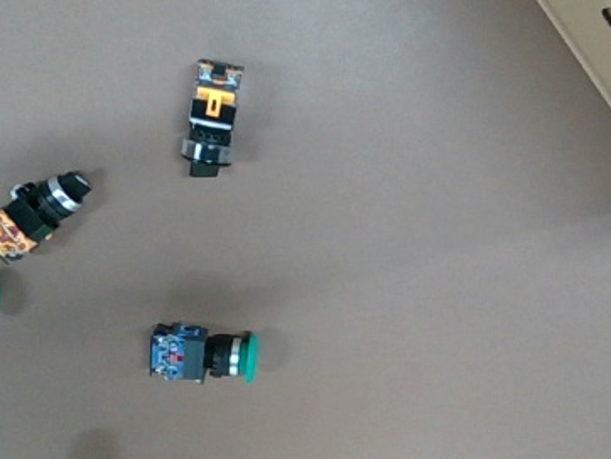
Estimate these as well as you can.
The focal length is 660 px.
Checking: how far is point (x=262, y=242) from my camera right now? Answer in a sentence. It's about 48.7 cm away.
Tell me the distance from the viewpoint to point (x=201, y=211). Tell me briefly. Estimated at 48.0 cm.
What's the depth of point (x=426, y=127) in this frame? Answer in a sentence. The camera is 47.2 cm from point (x=426, y=127).
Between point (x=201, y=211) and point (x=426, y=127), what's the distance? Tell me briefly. Roughly 17.2 cm in a straight line.
